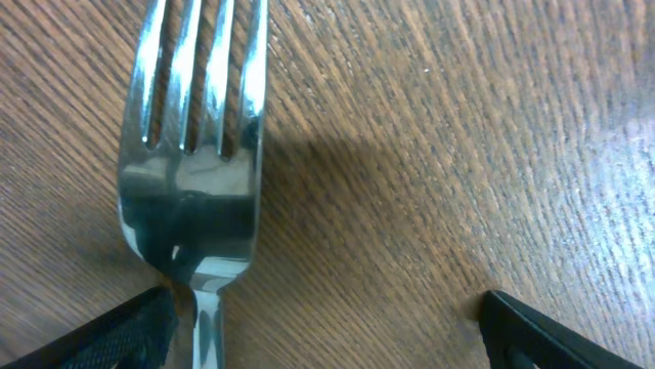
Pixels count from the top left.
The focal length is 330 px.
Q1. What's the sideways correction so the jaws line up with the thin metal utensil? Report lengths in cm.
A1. 2.8 left

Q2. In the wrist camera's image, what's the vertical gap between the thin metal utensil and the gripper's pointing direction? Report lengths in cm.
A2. 4.0 up

